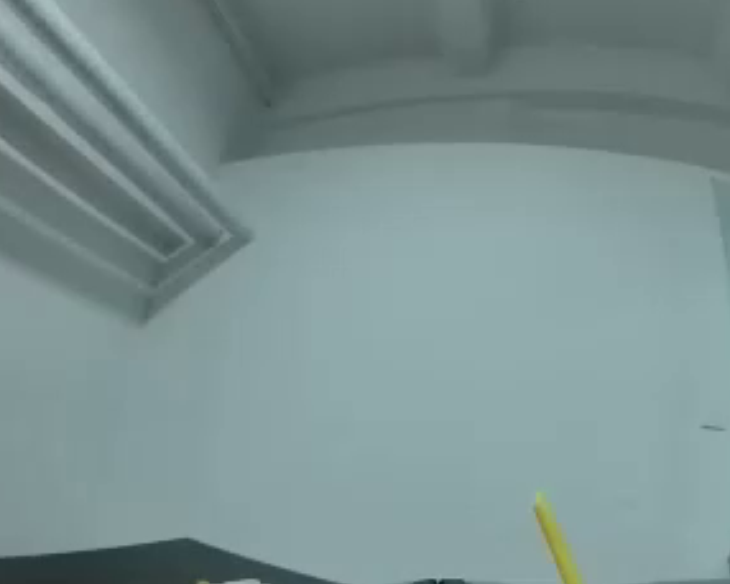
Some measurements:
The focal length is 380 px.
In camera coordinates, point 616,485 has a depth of 96.6 cm.
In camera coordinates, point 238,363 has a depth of 163.2 cm.
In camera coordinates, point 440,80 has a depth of 236.1 cm.
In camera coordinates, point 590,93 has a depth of 201.3 cm.
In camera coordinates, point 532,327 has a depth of 131.1 cm.
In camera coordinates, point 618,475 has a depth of 97.9 cm.
